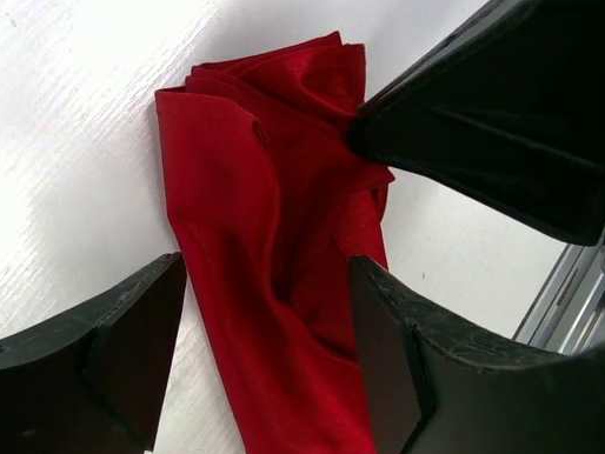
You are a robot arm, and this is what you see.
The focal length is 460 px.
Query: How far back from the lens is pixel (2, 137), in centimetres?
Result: about 16 cm
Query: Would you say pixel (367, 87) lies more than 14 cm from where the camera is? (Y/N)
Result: Y
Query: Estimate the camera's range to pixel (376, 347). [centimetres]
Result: about 11 cm
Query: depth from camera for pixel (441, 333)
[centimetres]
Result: about 8 cm
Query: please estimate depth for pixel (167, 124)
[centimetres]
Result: about 16 cm
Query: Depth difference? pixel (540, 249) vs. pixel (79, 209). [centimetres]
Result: about 11 cm
